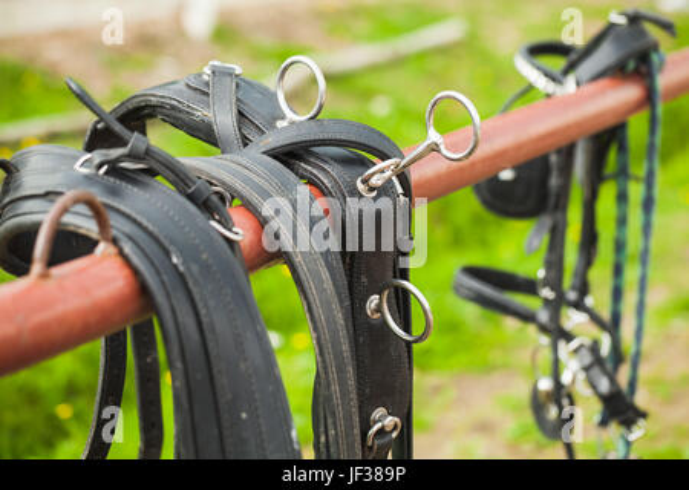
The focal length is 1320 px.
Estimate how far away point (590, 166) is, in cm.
211.9
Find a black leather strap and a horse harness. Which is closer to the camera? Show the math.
Black leather strap: pixel (360, 264), depth ≈ 127.8 cm
Horse harness: pixel (550, 213), depth ≈ 210.2 cm
Compare the depths: 127.8 < 210.2
Answer: black leather strap
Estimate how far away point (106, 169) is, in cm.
117.1
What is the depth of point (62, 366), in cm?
276.0
